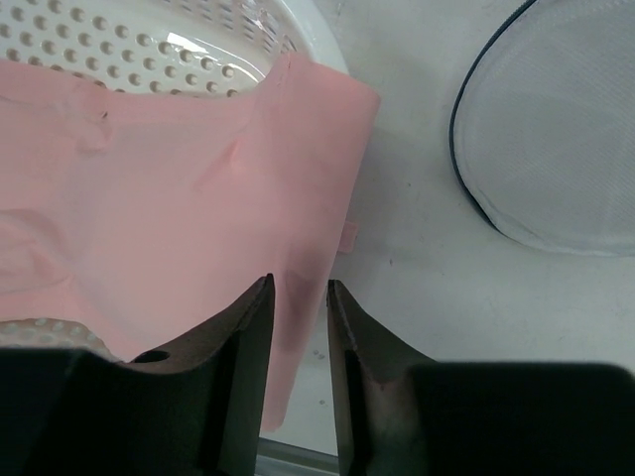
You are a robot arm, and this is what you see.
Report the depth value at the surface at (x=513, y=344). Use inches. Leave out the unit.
10.6

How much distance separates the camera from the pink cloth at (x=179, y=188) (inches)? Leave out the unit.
8.6

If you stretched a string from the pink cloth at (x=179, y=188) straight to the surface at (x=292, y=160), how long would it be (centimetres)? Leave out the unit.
9.4

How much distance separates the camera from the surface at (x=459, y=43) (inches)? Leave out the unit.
8.4

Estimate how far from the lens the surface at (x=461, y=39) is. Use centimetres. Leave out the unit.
21.2

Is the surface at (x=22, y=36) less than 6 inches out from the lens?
no

